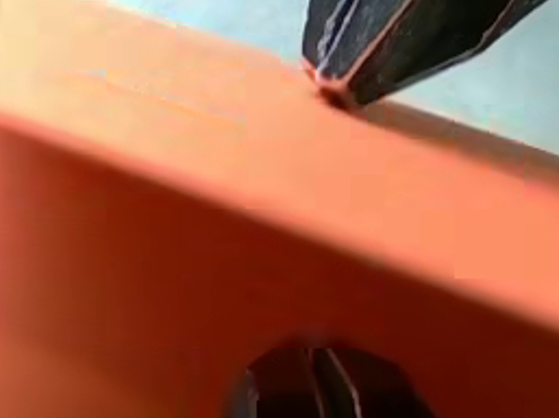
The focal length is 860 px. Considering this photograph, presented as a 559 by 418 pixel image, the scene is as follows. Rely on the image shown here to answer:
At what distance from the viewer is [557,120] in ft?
0.44

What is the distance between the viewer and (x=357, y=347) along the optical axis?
0.307 ft

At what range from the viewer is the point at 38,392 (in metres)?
0.10

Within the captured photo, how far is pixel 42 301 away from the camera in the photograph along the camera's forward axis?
0.361ft

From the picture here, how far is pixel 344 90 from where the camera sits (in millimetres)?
89

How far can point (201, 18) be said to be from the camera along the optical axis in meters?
0.14
